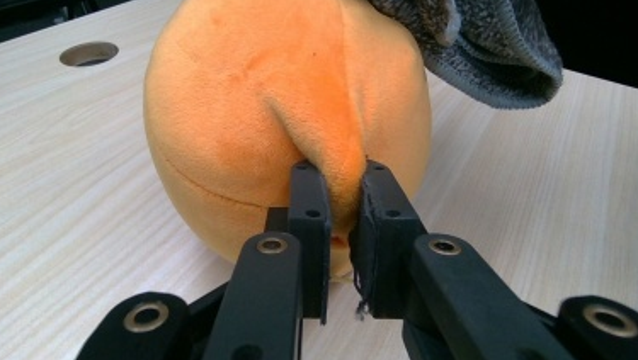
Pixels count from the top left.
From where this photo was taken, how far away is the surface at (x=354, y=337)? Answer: 16.2 cm.
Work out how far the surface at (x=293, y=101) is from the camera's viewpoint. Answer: 9.4 cm.
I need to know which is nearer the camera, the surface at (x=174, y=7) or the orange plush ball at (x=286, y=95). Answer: The orange plush ball at (x=286, y=95).
